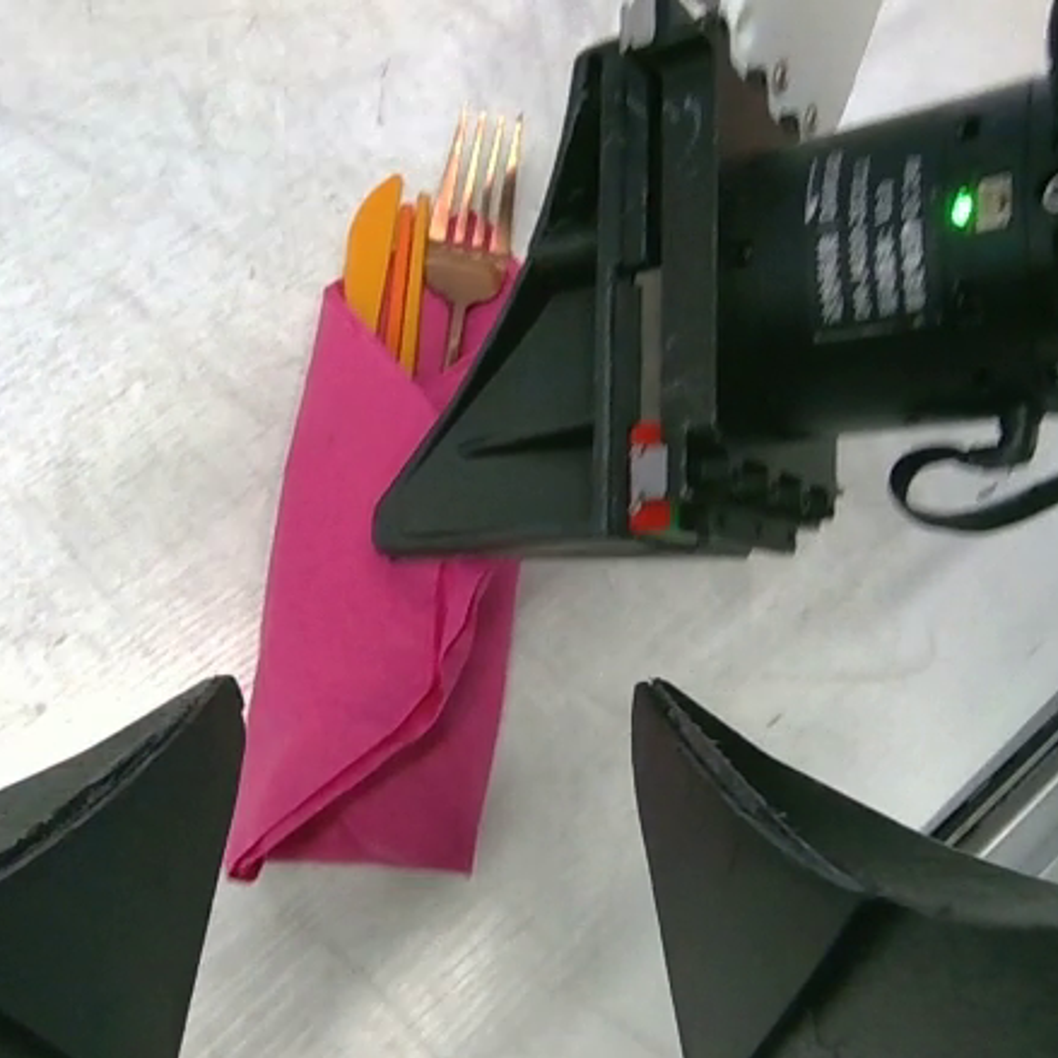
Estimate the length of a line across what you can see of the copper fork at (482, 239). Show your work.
Physical size ≈ 2.6 cm
Endpoints: (431, 234), (510, 243)
Apparent size = √((510 - 431)² + (243 - 234)²) = 80 px
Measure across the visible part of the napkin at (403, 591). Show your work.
Physical size ≈ 7.2 cm
Endpoints: (271, 572), (514, 608)
Apparent size = √((514 - 271)² + (608 - 572)²) = 246 px
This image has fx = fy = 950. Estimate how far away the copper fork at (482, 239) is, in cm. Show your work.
Depth = focal length × physical size / apparent size = 950 × 2.6 / 80 = 30.9 cm
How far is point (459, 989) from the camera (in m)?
0.265
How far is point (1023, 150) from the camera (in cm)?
14.2
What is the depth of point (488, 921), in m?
0.270
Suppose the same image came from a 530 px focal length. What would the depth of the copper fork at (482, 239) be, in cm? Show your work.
Depth = focal length × physical size / apparent size = 530 × 2.6 / 80 = 17.2 cm
